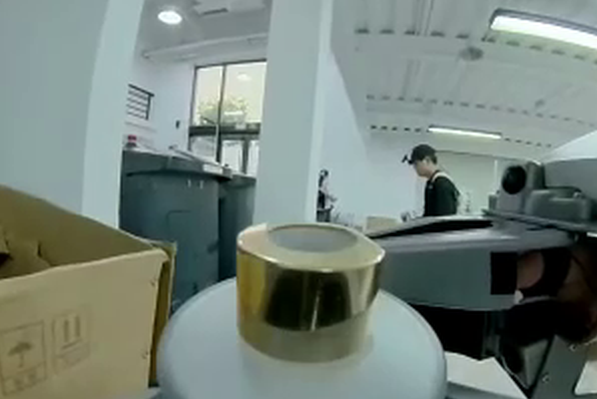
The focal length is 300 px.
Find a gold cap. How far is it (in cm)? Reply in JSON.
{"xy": [307, 279], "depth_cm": 6.8}
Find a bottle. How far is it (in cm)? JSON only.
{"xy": [303, 379], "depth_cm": 7.4}
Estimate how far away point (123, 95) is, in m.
0.552
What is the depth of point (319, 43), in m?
1.211
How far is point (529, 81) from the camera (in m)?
2.960
